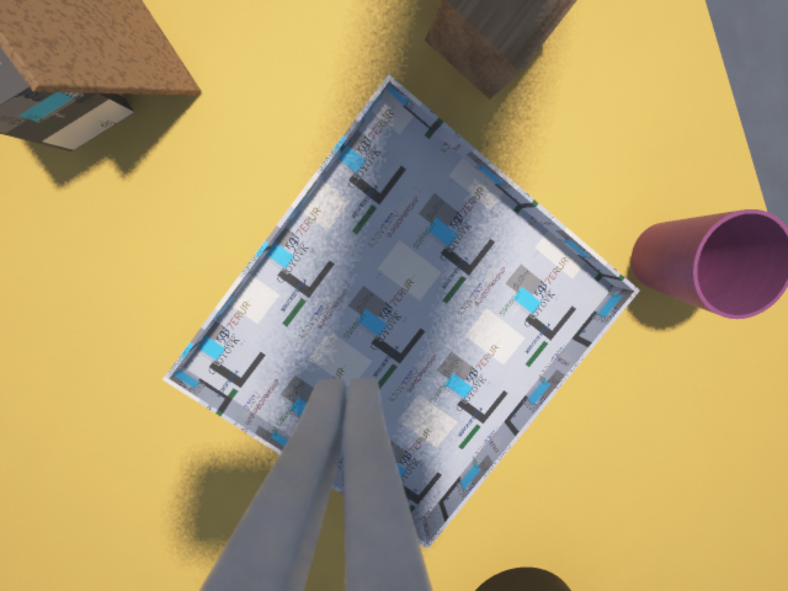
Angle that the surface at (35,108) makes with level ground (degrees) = 90°
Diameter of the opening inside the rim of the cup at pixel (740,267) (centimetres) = 5.3 centimeters
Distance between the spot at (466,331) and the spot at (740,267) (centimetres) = 16.3 centimeters
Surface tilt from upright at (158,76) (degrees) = 26°
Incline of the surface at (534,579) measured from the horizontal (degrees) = 84°
